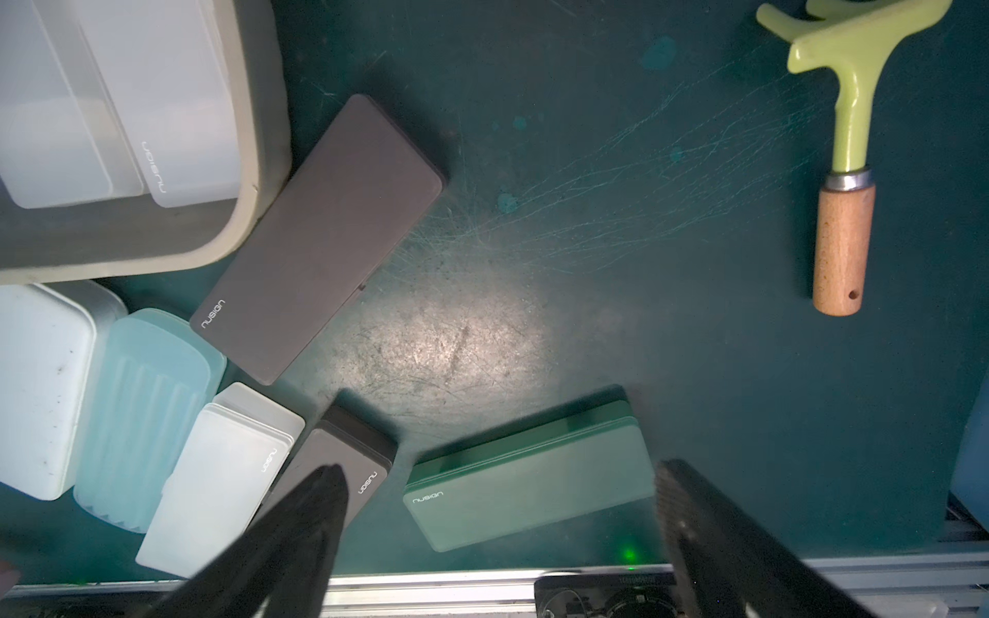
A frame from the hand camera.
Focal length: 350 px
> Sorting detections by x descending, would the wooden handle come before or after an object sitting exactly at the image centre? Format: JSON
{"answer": "before"}
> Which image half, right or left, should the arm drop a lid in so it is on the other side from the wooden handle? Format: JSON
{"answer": "left"}
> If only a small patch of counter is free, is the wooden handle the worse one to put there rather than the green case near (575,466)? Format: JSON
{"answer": "no"}
